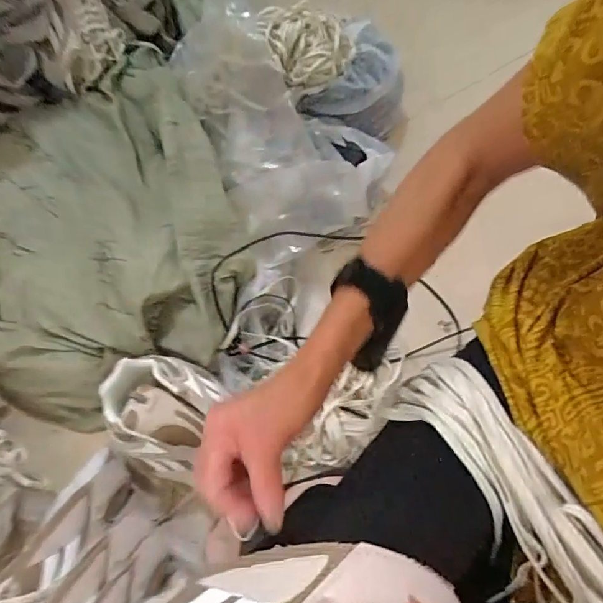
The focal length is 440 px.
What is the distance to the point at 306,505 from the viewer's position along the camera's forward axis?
531 mm

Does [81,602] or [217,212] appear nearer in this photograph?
[81,602]

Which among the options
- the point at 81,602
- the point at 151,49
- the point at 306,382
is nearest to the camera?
the point at 306,382

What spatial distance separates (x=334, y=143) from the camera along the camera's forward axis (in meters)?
0.796

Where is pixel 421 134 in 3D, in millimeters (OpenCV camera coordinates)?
(258, -363, 960)

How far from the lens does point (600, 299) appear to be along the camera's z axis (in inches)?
9.19

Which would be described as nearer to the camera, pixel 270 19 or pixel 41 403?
pixel 41 403

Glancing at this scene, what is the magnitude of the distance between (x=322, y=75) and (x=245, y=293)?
0.407m

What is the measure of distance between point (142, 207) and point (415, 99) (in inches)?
23.54

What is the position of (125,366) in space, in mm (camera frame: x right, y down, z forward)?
(-250, 92, 610)

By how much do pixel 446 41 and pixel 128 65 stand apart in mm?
665

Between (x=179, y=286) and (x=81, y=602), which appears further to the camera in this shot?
(x=179, y=286)

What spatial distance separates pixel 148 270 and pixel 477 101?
32.54 inches

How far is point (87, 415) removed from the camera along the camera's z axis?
67.4 centimetres

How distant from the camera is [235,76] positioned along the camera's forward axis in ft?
2.595

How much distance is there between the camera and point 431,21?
958 millimetres

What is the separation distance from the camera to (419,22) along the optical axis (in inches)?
37.17

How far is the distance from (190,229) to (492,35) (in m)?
0.867

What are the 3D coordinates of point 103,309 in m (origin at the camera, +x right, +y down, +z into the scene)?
(-0.303, 0.013, 0.659)

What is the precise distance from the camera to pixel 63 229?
74.0 centimetres

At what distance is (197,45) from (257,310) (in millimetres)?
571

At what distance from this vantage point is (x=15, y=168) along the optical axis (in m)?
0.747

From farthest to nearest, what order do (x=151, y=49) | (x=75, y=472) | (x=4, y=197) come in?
(x=151, y=49) > (x=4, y=197) > (x=75, y=472)
